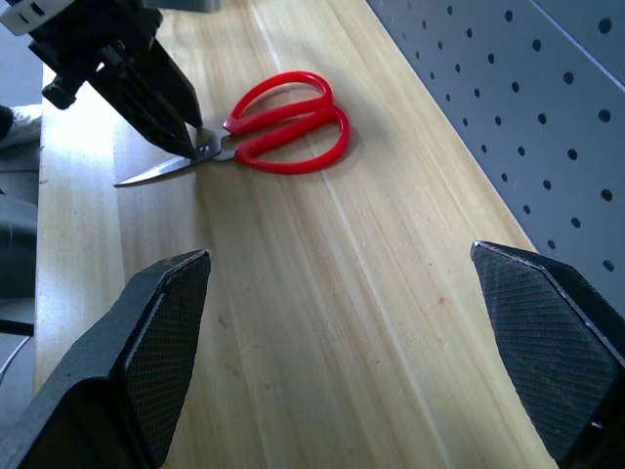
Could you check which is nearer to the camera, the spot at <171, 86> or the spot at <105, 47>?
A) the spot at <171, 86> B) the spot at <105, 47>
B
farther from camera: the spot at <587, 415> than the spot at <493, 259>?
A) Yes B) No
B
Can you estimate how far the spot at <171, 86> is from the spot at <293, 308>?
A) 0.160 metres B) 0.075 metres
A
